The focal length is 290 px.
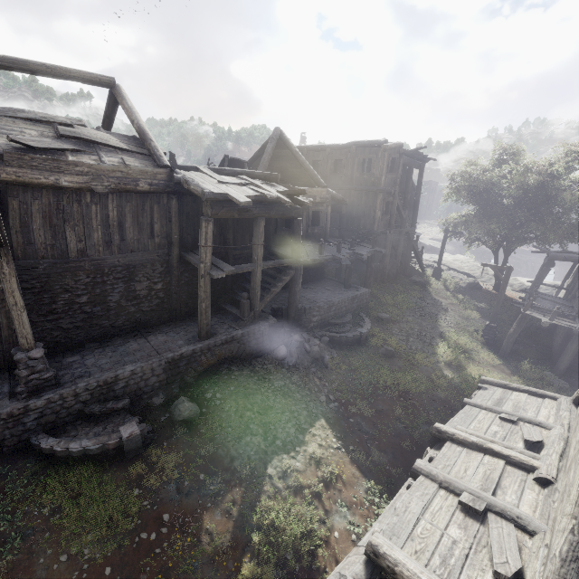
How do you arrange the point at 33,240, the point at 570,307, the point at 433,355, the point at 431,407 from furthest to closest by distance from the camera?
the point at 570,307 > the point at 433,355 > the point at 431,407 > the point at 33,240

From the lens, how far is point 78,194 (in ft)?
28.7

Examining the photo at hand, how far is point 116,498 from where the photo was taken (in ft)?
22.6

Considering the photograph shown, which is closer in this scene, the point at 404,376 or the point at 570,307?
the point at 404,376

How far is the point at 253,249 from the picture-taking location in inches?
449

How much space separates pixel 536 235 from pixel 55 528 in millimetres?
34337

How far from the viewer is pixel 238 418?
31.2ft

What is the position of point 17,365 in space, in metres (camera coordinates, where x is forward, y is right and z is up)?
(7.23, -6.79, -1.91)

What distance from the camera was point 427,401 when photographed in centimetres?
1212

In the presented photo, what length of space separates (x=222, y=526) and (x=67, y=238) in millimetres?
8998

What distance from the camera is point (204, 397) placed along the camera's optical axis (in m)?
9.91

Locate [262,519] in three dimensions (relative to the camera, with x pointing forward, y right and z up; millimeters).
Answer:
(6961, -642, -5536)

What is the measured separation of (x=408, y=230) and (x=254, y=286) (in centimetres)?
1730

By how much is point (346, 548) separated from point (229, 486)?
10.5 ft

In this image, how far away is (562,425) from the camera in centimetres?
812

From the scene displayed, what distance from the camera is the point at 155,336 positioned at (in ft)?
35.8

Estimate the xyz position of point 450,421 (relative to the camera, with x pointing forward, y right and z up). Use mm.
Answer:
(9211, 5138, -4188)

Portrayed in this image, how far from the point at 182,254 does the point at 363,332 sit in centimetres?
922

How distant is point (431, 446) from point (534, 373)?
33.4ft

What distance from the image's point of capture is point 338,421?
33.9ft

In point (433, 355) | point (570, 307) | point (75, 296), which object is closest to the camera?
point (75, 296)

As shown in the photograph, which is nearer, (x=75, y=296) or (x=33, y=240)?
(x=33, y=240)

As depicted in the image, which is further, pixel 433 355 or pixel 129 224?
pixel 433 355
